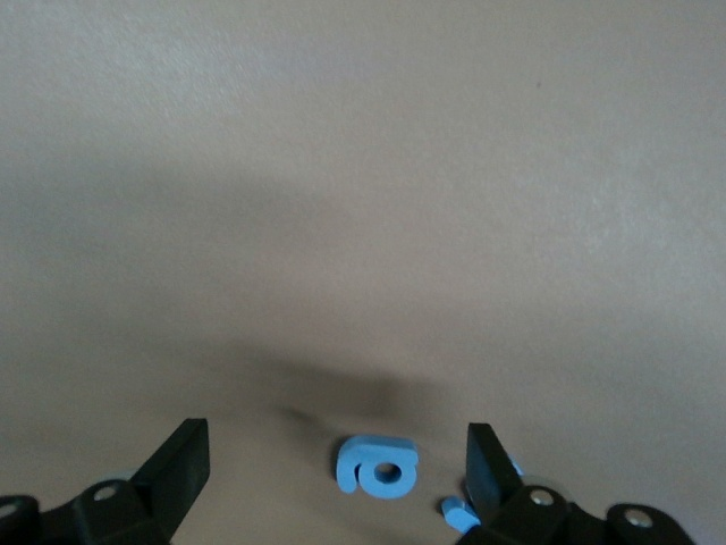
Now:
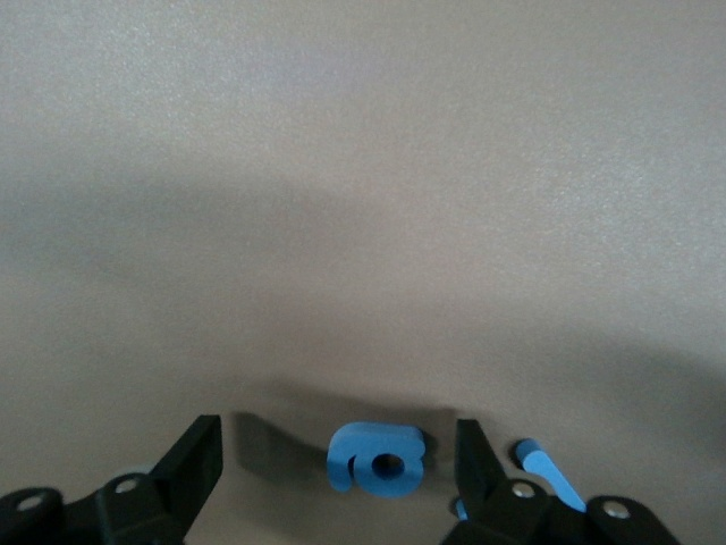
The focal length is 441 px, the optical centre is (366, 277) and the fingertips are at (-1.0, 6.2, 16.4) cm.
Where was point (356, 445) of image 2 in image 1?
[360, 456]
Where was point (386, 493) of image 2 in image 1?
[386, 494]
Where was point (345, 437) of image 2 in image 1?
[351, 449]
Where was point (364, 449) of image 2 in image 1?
[368, 458]
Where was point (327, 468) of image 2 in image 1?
[336, 473]
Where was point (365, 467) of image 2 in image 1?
[368, 473]
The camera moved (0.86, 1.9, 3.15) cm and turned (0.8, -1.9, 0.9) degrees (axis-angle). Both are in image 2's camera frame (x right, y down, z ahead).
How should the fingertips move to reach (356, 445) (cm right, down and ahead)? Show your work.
In image 1: (360, 456)
Lens distortion: small
Without the rotation = (360, 456) rotated by (-0.8, 1.9, -0.9) degrees = (378, 463)
Shift in x = 378 - 356 = 22 px
Pixels from centre = 378 - 366 = 12 px
Depth = (focal length × move right - pixels from centre × move ahead) / shift = (441 × 0.86 - 12 × 3.15) / 22 = (379.26 - 37.8) / 22 = 341.46 / 22 = 15.5 cm
Right of the camera = (x - centre x) × depth / focal length = (356 - 366) × 15.5 / 441 = -0.4 cm
Down from the camera = (y - centre y) × depth / focal length = (445 - 277) × 15.5 / 441 = 5.9 cm
From the fingertips = (right, down, depth) - fingertips = (-0.4, 5.9, 15.5) - (-1.0, 6.2, 16.4) = (0.6, -0.3, -0.9) cm
Between the fingers? yes
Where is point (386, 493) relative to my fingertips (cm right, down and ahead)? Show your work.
In image 1: (386, 494)
Lens distortion: small
Without the rotation = (386, 494) rotated by (-0.8, 1.9, -0.9) degrees = (404, 502)
Shift in x = 404 - 386 = 18 px
Pixels from centre = 404 - 366 = 38 px
Depth = (focal length × move right - pixels from centre × move ahead) / shift = (441 × 0.86 - 38 × 3.15) / 18 = (379.26 - 119.7) / 18 = 259.56 / 18 = 14.4 cm
Right of the camera = (x - centre x) × depth / focal length = (386 - 366) × 14.4 / 441 = 0.7 cm
Down from the camera = (y - centre y) × depth / focal length = (493 - 277) × 14.4 / 441 = 7.1 cm
From the fingertips = (right, down, depth) - fingertips = (0.7, 7.1, 14.4) - (-1.0, 6.2, 16.4) = (1.7, 0.9, -2.0) cm
Between the fingers? yes
